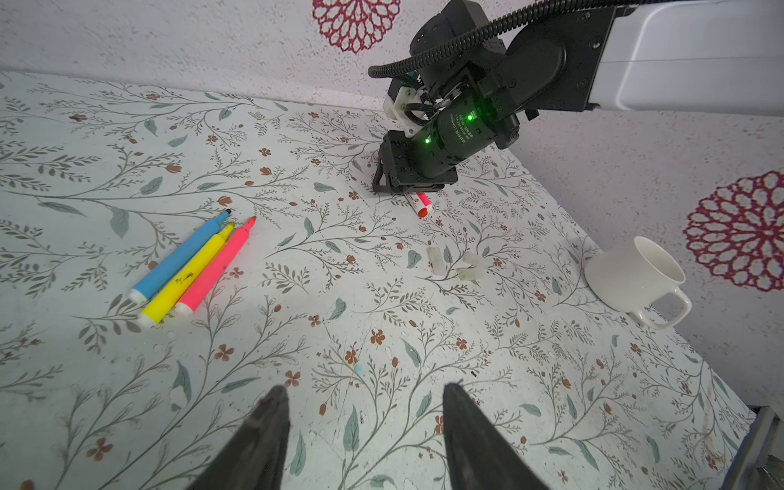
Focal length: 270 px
Operator: Compared with the flowered table cover at (330,315), which side is the yellow plastic pen at (172,291) on in the image, left or right?
1. right
2. left
Robot: 2. left
Operator: As the image shows it, is the pink pen at (199,288) left or right of the flowered table cover at (330,315)?
1. left
2. right
Robot: 1. left
Operator: Along the gripper's pointing axis, does a displacement of 90 millimeters leave the fingertips short of the plane level with the flowered table cover at (330,315)?
1. No
2. Yes
Robot: 2. Yes
